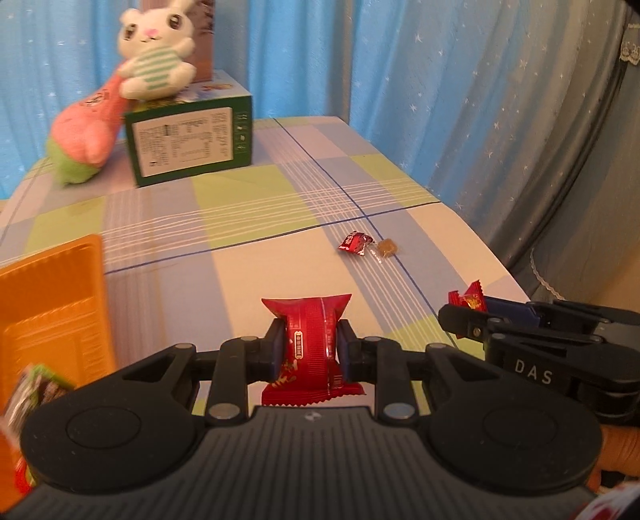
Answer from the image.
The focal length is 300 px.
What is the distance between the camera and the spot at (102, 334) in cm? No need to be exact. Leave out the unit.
19

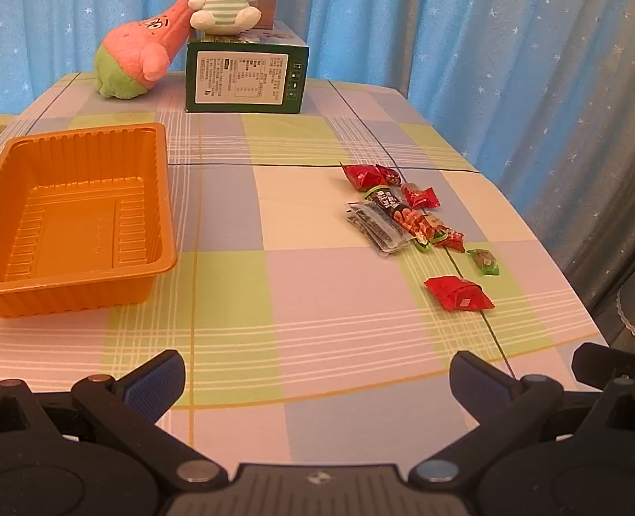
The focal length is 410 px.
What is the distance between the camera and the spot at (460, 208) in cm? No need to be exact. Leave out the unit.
56

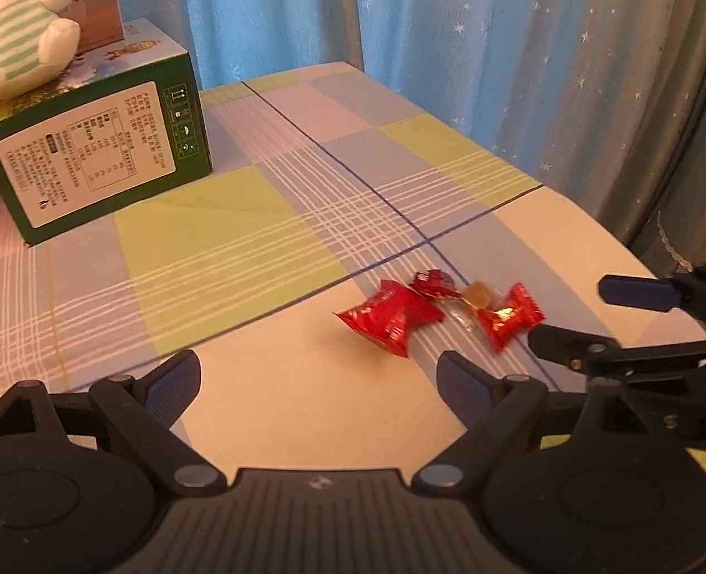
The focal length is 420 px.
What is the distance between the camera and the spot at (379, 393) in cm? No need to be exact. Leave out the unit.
25

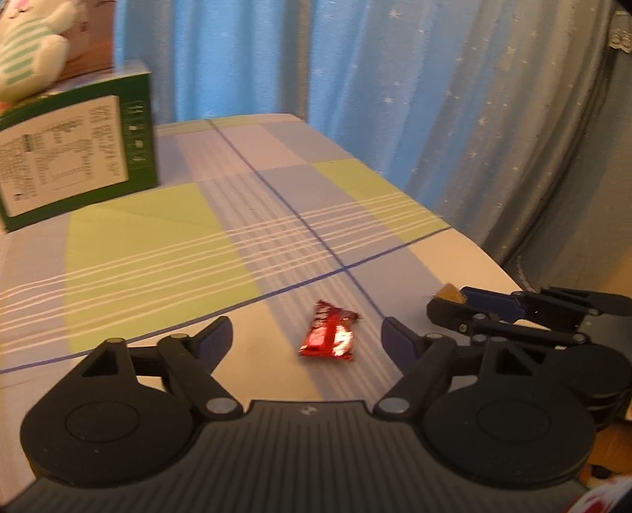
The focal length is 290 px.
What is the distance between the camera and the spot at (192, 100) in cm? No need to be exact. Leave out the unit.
53

